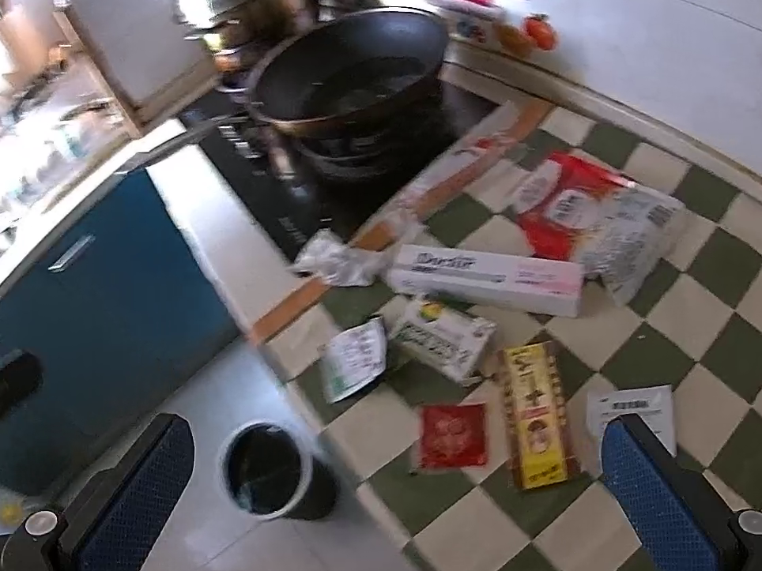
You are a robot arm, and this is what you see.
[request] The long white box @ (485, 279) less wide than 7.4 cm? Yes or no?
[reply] Yes.
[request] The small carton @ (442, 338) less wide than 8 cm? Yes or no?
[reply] Yes.
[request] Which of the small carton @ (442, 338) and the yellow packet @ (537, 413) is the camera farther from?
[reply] The small carton.
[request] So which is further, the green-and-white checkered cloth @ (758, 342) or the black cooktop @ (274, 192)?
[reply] The black cooktop.
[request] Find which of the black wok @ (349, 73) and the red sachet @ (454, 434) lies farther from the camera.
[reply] The black wok.
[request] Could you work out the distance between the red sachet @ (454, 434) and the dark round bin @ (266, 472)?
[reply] 92.3 cm.
